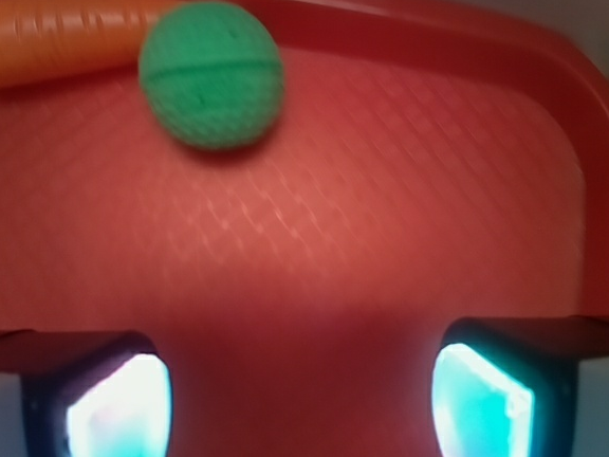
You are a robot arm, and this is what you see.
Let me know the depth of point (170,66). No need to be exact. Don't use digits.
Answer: Nine centimetres
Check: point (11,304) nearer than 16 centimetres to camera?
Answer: Yes
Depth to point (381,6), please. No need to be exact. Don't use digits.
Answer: Twelve centimetres
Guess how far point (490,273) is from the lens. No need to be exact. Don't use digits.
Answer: Thirteen centimetres
